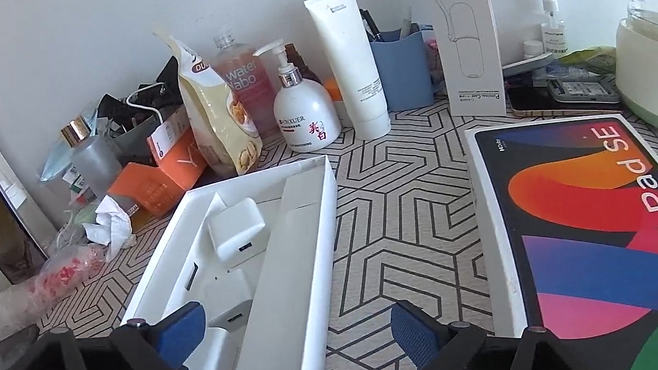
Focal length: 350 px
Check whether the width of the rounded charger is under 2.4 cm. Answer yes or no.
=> no
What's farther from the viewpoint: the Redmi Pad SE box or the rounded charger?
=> the rounded charger
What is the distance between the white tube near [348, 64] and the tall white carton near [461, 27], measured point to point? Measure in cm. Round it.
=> around 14 cm
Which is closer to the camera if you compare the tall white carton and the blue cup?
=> the tall white carton
